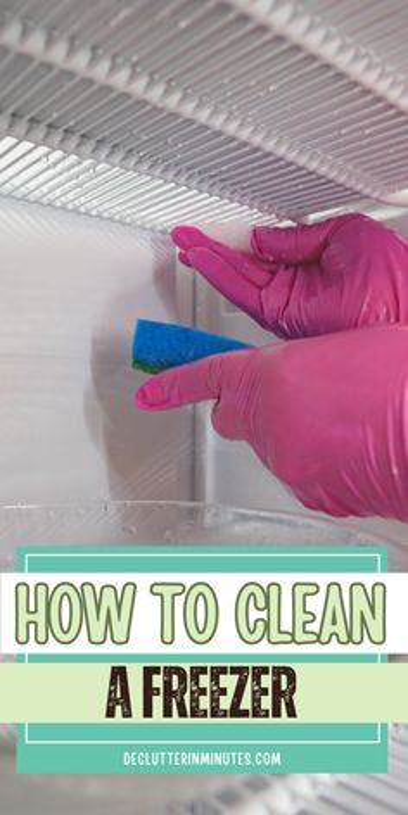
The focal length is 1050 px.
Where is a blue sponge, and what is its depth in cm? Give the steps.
Location: (175, 346)
Edge pixels: (133, 346), (249, 346)
Apparent size = 249 - 133 = 116 px
Actual size ~ 7.8 cm
Distance from the camera = focal length * actual size / apparent size = 1050 * 7.8 / 116 = 70.6 cm
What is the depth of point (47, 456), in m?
0.693
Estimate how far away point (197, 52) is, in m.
0.502
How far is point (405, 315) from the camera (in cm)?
61.9
